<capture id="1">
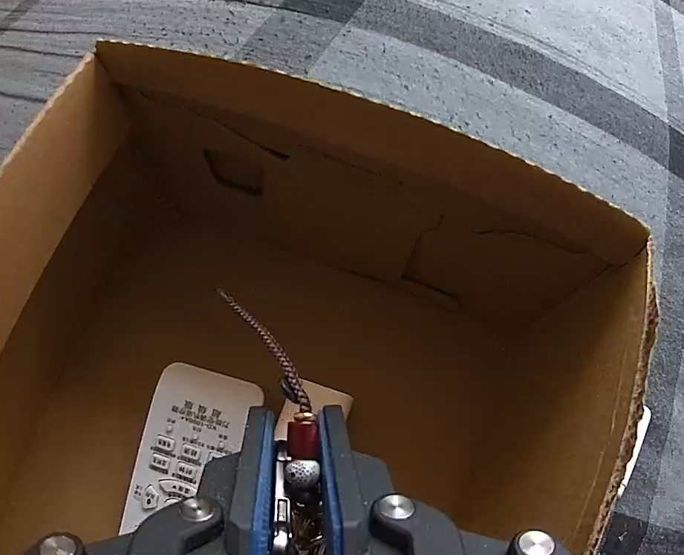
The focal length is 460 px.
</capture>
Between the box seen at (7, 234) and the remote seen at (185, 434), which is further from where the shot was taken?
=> The remote.
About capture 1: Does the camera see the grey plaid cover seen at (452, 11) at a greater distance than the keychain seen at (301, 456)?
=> Yes.
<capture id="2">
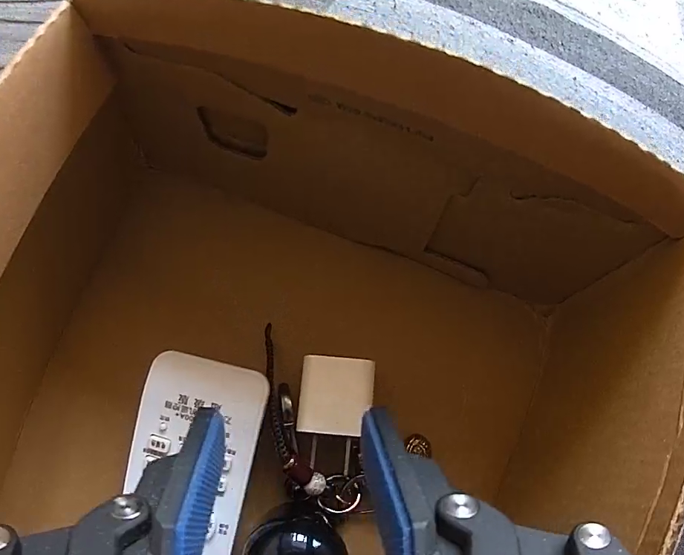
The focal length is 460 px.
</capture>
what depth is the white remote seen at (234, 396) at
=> 0.157m.
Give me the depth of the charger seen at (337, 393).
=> 0.160m.
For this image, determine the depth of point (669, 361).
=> 0.102m.
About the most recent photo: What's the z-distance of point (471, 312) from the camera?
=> 0.199m.
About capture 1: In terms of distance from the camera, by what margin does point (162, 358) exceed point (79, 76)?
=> 0.070m.
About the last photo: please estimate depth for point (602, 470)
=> 0.113m.
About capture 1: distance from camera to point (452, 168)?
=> 0.143m.
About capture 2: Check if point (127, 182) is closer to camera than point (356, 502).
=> No.
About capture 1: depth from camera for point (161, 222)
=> 0.235m.
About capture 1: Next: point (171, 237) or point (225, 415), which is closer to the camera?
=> Point (225, 415).
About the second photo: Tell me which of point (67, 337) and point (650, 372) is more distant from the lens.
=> Point (67, 337).
